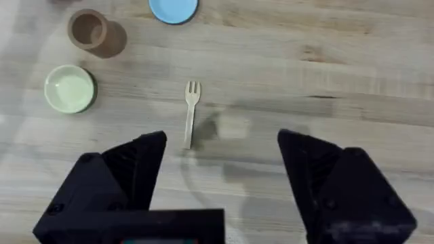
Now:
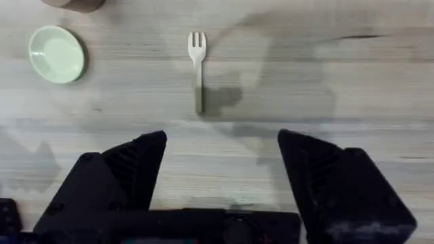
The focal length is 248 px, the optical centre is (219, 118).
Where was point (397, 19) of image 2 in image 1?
[348, 86]
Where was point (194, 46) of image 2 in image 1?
[190, 92]
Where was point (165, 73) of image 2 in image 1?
[162, 112]
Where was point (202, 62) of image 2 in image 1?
[195, 105]
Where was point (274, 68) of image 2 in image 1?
[255, 116]
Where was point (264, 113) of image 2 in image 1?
[245, 154]
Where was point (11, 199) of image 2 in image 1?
out of view
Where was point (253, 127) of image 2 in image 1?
[235, 166]
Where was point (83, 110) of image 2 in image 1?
[81, 139]
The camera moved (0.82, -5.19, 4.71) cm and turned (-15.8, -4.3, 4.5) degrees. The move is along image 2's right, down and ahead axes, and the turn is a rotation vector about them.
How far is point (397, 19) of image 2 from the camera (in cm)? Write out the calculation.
Match in image 1: (348, 86)
Lens distortion: small
Without the rotation = (348, 86) rotated by (15.8, 4.3, -4.5) degrees = (379, -4)
Parallax in y = -4 − 19 = -23 px
Pixels from centre = -4 − 118 = -122 px
Depth = (focal length × move down − pixels from centre × move ahead) ÷ parallax = (248 × (-5.19) − (-122) × 4.71) ÷ (-23) = (-1287.12 − (-574.62)) ÷ (-23) = -712.5 ÷ (-23) = 31.0 cm
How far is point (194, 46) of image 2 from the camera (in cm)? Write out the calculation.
Match in image 1: (190, 92)
Lens distortion: small
Without the rotation = (190, 92) rotated by (15.8, 4.3, -4.5) degrees = (203, 21)
Parallax in y = 21 − 46 = -25 px
Pixels from centre = 21 − 118 = -97 px
Depth = (focal length × move down − pixels from centre × move ahead) ÷ parallax = (248 × (-5.19) − (-97) × 4.71) ÷ (-25) = (-1287.12 − (-456.87)) ÷ (-25) = -830.25 ÷ (-25) = 33.2 cm
